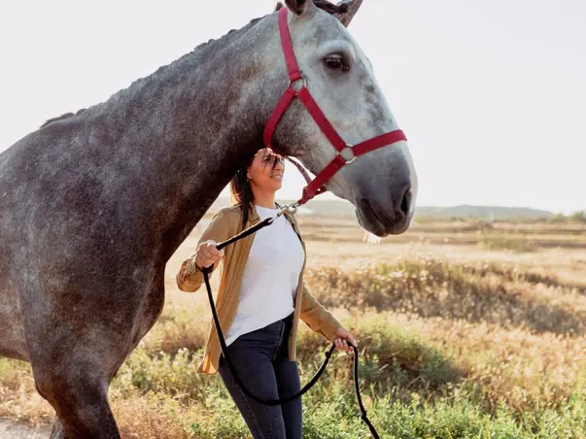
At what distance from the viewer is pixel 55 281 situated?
2.44 meters

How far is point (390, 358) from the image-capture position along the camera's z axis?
688 centimetres

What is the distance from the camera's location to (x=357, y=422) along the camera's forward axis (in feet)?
15.1

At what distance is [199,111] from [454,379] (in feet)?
15.5

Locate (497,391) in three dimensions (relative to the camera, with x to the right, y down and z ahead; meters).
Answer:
(1.93, 1.63, 5.93)

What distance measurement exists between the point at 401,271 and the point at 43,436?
7.77m

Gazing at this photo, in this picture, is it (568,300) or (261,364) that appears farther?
(568,300)

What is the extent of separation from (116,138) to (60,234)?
0.47 m

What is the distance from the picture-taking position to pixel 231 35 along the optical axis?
2726mm

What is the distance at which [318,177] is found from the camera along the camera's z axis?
7.88ft

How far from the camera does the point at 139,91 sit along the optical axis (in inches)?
108

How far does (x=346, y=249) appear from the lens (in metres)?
20.7

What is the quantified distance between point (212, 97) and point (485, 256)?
1437cm

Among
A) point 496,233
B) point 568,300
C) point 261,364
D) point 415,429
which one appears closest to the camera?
point 261,364

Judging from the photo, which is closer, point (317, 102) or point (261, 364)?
point (317, 102)

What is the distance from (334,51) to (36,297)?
4.87ft

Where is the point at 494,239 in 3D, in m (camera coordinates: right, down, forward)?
(8.08, 0.80, 25.25)

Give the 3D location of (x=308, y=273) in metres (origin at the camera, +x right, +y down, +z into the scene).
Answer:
(0.29, 0.99, 11.58)

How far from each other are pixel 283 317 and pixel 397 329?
170 inches

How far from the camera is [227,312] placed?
10.1 feet

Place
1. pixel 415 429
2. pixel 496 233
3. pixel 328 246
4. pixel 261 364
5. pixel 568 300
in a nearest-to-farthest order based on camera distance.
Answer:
pixel 261 364 < pixel 415 429 < pixel 568 300 < pixel 328 246 < pixel 496 233

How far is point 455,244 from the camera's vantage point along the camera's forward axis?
27.8 m
